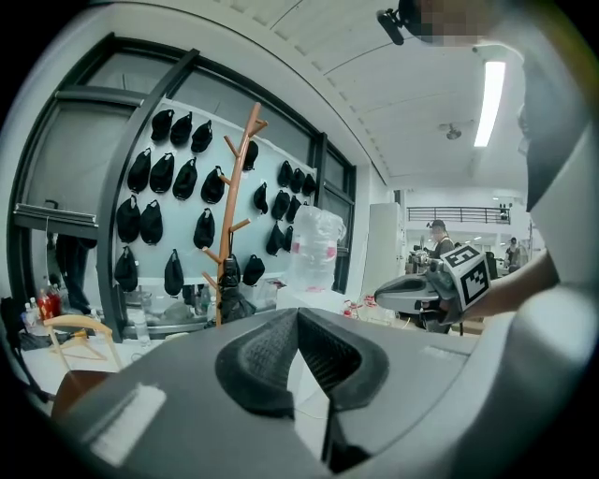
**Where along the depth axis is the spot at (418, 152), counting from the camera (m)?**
1.88

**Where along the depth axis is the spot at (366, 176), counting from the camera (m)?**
2.17

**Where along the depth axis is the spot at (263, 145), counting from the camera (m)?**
1.13

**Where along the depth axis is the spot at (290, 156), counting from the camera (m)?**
1.35

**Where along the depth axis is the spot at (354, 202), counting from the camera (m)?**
2.23

